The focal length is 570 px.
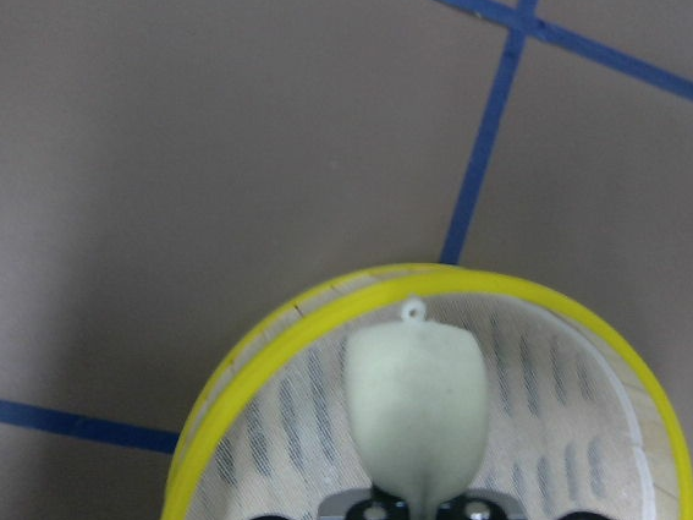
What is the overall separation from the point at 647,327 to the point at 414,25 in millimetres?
197

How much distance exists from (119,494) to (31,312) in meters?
0.09

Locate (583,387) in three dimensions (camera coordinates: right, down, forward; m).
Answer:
(0.107, 0.057, 0.251)

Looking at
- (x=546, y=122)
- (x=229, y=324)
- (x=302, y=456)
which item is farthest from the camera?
(x=546, y=122)

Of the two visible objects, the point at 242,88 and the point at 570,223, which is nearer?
the point at 242,88

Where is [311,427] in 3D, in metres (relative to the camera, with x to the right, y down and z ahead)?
(-0.015, 0.071, 0.242)

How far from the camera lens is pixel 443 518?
12.6 cm

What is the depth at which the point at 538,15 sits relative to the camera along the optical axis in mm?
277

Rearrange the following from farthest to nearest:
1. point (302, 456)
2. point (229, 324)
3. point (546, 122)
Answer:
point (546, 122)
point (229, 324)
point (302, 456)

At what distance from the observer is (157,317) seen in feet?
0.84

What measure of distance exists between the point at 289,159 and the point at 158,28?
0.258 feet

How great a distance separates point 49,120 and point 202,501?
17.0 cm

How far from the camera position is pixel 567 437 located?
0.843 ft

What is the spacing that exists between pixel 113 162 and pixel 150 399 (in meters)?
0.11

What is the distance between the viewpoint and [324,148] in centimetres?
26.3

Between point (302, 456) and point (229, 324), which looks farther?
point (229, 324)

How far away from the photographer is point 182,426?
0.850ft

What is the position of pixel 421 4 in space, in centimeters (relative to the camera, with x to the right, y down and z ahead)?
(3.5, -12.1, 26.7)

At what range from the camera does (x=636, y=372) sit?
0.762 feet

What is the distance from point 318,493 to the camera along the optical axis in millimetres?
242

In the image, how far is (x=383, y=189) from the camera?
269 mm

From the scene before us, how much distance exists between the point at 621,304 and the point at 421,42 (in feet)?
0.56
